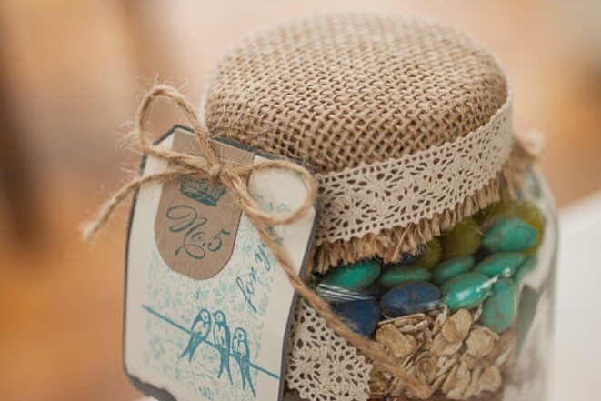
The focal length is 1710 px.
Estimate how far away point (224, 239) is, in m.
0.415
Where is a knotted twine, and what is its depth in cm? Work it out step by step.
Pixel: (246, 205)
Edge pixels: (138, 121), (429, 391)
Size in the image = sqrt((429 - 138)**2 + (391 - 121)**2) = 397 px
Actual size ~ 9.4 cm
Depth = focal length * actual size / size in the image = 1710 * 9.4 / 397 = 40.5 cm
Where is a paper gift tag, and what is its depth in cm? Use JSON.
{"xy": [215, 296], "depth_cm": 41.7}
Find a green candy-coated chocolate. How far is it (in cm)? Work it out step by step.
Pixel: (516, 213)
Edge pixels: (482, 210), (544, 222)
Size in the image = sqrt((544 - 482)**2 + (222 - 210)**2) = 63 px
Actual size ~ 1.6 cm
Depth = focal length * actual size / size in the image = 1710 * 1.6 / 63 = 43.4 cm
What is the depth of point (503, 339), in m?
0.424
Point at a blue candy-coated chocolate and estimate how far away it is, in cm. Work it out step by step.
Pixel: (409, 299)
Edge pixels: (380, 306), (439, 291)
Size in the image = sqrt((439 - 380)**2 + (306 - 291)**2) = 61 px
Actual size ~ 1.5 cm
Depth = focal length * actual size / size in the image = 1710 * 1.5 / 61 = 42.0 cm
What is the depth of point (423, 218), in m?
0.407
